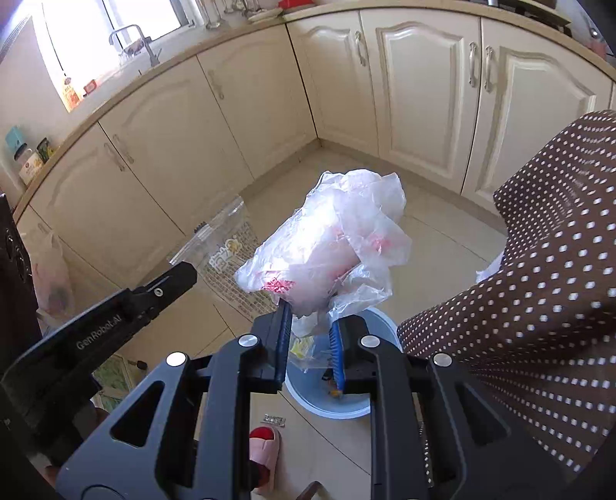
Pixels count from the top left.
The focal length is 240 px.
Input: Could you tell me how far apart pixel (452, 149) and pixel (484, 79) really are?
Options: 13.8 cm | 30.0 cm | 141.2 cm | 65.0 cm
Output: 30.0 cm
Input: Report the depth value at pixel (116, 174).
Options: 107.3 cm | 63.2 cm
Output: 63.2 cm
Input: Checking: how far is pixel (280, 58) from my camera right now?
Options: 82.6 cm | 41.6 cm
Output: 82.6 cm
